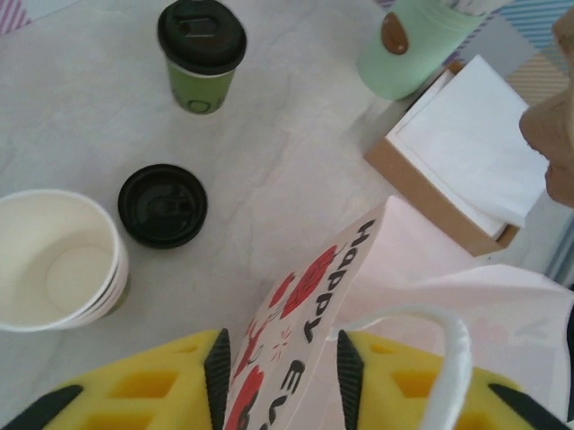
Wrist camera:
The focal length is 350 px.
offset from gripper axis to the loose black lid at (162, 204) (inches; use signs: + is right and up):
[-5, -3]
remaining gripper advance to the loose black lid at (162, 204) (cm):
28
